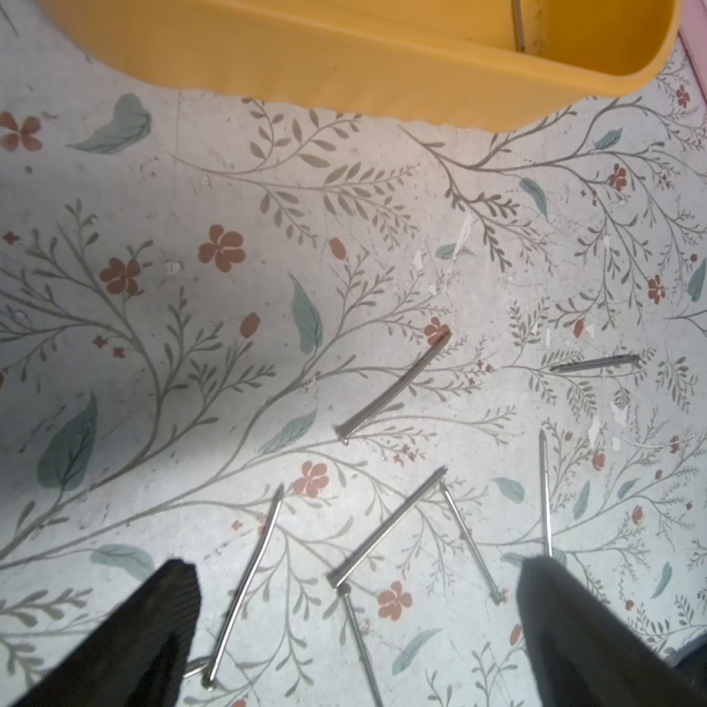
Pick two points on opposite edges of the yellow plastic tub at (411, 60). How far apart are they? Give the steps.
Physical size ≈ 19.6 cm
Edges: (111, 65), (662, 65)
Size in pixels = 662 − 111 = 551 px
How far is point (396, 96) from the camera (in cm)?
15.5
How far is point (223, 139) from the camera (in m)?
0.151
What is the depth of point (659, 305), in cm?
26.5
